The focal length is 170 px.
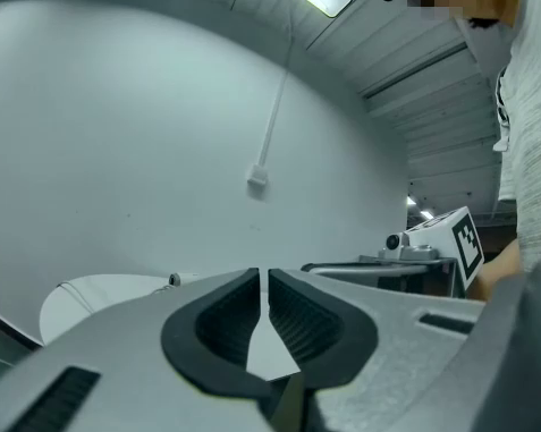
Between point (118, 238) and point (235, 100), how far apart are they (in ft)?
2.909

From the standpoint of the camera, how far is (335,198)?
3.784 ft

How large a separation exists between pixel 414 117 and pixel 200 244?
8.014ft

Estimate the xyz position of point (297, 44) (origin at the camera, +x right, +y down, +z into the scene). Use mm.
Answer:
(242, -1399, 986)

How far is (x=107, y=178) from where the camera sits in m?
0.538

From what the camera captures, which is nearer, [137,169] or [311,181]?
[137,169]

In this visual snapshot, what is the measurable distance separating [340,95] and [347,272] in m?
1.647

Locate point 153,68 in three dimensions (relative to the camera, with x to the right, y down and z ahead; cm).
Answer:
(-60.4, -73.2, 56.6)

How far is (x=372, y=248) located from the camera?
4.652ft

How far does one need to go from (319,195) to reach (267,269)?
55.7 cm

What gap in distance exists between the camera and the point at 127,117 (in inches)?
21.63

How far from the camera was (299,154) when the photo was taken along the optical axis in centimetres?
99.8

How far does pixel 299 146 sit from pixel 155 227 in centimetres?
90.1

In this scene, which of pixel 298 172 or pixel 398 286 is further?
pixel 298 172

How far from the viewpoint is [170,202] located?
26.67 inches

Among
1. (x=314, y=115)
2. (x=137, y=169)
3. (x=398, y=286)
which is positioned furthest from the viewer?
(x=314, y=115)

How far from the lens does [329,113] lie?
113.4 cm

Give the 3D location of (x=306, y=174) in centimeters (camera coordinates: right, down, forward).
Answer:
(22.7, -25.8, 102.6)

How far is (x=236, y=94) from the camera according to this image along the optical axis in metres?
0.789

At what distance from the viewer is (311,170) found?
1.043 meters

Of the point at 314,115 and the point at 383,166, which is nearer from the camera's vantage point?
the point at 314,115

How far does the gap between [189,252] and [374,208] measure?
1492 millimetres

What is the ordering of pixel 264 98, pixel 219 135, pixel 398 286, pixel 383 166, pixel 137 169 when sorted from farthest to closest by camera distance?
pixel 383 166 > pixel 264 98 > pixel 219 135 > pixel 137 169 > pixel 398 286
